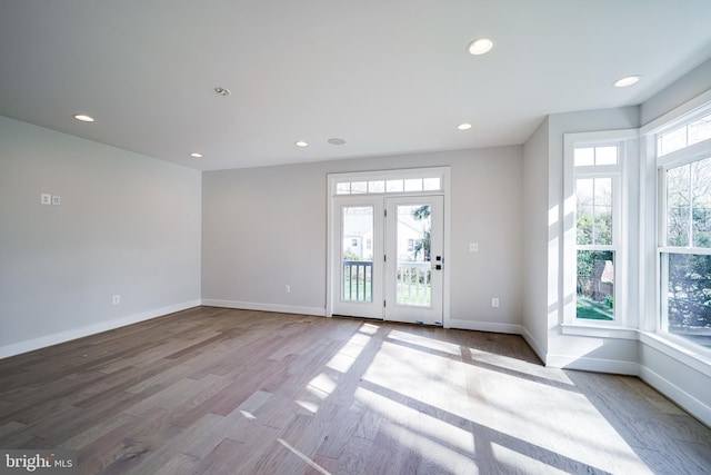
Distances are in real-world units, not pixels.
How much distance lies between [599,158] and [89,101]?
5036 millimetres

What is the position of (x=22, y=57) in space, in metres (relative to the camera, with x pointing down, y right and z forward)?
(-1.28, -2.37, 2.00)

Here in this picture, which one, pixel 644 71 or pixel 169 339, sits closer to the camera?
pixel 644 71

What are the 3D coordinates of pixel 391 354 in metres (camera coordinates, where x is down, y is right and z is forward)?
(1.33, 0.41, 3.19)

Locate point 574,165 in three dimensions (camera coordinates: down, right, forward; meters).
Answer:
(-0.74, 2.25, 2.88)

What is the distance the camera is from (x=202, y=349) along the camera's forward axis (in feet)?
10.8

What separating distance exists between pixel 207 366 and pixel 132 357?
94cm

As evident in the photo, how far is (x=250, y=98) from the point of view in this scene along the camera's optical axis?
8.53 ft

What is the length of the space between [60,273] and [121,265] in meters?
0.69

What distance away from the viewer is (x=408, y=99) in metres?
2.62

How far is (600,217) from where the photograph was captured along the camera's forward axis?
9.35ft

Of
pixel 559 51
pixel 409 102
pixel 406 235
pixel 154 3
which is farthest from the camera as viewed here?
pixel 406 235

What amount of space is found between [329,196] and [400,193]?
118 centimetres

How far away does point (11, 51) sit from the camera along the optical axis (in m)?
1.93

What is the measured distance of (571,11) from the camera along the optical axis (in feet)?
5.20

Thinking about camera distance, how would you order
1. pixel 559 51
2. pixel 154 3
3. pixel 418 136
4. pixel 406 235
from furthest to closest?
pixel 406 235, pixel 418 136, pixel 559 51, pixel 154 3

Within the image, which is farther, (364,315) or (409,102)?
(364,315)

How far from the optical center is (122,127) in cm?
331

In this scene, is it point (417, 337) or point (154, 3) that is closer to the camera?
point (154, 3)

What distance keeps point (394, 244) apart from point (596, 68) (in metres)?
2.92

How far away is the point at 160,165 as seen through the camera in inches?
186

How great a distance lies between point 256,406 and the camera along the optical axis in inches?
86.5

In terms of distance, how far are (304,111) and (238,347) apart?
279cm
